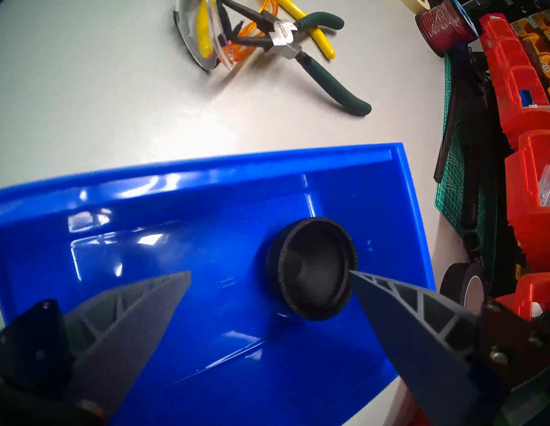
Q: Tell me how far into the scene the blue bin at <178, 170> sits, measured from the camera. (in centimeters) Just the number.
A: 6.7
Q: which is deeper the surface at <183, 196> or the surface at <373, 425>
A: surface at <373, 425>
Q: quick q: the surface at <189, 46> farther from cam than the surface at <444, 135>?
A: No
